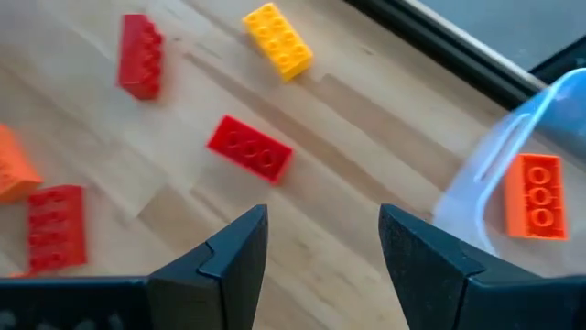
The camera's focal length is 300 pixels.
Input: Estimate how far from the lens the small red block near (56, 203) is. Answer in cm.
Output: About 23.4 cm.
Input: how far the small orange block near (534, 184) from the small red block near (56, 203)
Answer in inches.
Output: About 14.9 in.
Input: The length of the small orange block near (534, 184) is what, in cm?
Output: About 6.4 cm.
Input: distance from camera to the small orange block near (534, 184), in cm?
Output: About 22.9 cm.
